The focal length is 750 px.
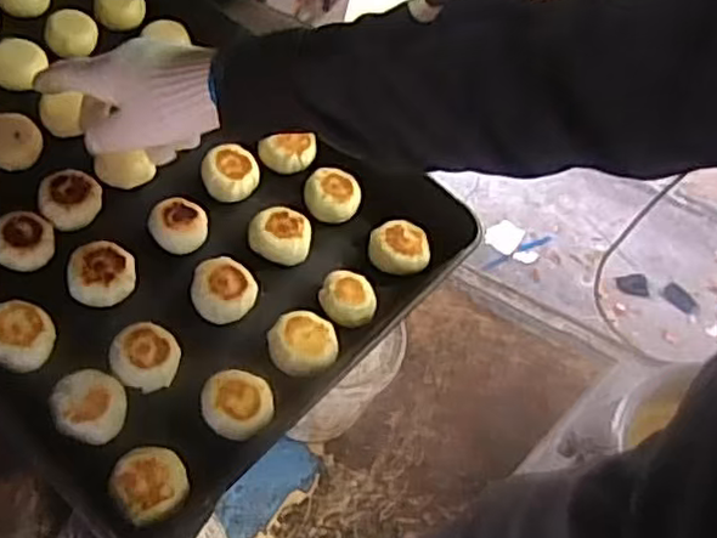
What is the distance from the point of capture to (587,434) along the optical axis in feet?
3.801

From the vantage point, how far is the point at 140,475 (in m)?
0.473

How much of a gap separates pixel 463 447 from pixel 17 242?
3.383 feet

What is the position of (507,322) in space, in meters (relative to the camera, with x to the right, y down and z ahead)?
(0.277, 0.107, 1.570)

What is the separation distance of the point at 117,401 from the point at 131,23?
38.7cm

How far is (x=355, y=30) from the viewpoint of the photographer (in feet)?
1.564

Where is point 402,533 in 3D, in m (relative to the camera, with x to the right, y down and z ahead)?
(0.066, 0.447, 1.297)

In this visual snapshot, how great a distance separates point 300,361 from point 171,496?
137 mm

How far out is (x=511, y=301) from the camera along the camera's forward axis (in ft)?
5.456

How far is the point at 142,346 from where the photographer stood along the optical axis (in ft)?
1.714

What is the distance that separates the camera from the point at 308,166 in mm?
666

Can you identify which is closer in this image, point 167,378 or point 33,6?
point 167,378

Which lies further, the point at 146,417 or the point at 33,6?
the point at 33,6

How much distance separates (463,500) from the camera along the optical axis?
1.350 metres

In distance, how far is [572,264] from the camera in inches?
100.98

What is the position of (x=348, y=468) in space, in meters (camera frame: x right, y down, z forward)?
(-0.026, 0.351, 1.335)

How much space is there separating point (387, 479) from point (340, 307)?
0.821m

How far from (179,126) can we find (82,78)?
0.290ft

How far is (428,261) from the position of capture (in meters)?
0.643

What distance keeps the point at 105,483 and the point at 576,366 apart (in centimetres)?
121.4
